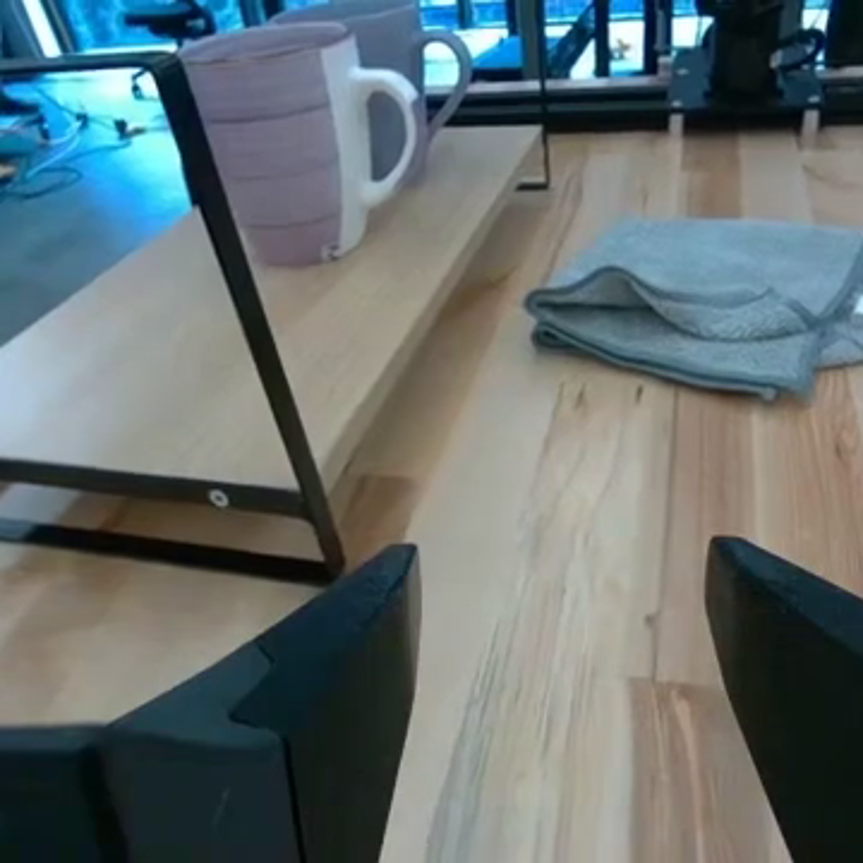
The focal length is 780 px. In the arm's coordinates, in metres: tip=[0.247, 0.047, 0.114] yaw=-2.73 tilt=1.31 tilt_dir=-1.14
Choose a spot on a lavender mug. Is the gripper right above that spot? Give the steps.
Lavender mug: at (284, 87)
Spot straight below the gripper: below the picture
Offset right in the picture ≈ -0.100 m
Offset up in the picture ≈ 0.293 m
Picture right, in the arm's axes = (cos(yaw), sin(yaw)) = (cos(-2.73), sin(-2.73)) = (-0.916, -0.400)
Picture up, in the arm's axes = (-sin(yaw), cos(yaw)) = (0.400, -0.916)
Move = offset right * picture right + offset up * picture up = -0.100 * (-0.916, -0.400) + 0.293 * (0.400, -0.916) = (0.209, -0.228) m
New position = tip + move = (0.247, 0.047) + (0.209, -0.228) = (0.456, -0.181) m
Distance to move = sqrt(0.209^2 + (-0.228)^2) = 0.309 m
Lined up (within 0.02 m)? 0.309 >= 0.02, so no
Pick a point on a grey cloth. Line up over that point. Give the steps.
Grey cloth: at (705, 300)
Spot straight below the gripper: below the picture
Offset right in the picture ≈ 0.090 m
Offset up in the picture ≈ 0.275 m
Picture right, in the arm's axes = (cos(yaw), sin(yaw)) = (cos(-2.73), sin(-2.73)) = (-0.916, -0.400)
Picture up, in the arm's axes = (-sin(yaw), cos(yaw)) = (0.400, -0.916)
Move = offset right * picture right + offset up * picture up = 0.090 * (-0.916, -0.400) + 0.275 * (0.400, -0.916) = (0.028, -0.288) m
New position = tip + move = (0.247, 0.047) + (0.028, -0.288) = (0.275, -0.241) m
Distance to move = sqrt(0.028^2 + (-0.288)^2) = 0.289 m
Lined up before the move (within 0.02 m)? 0.289 >= 0.02, so no
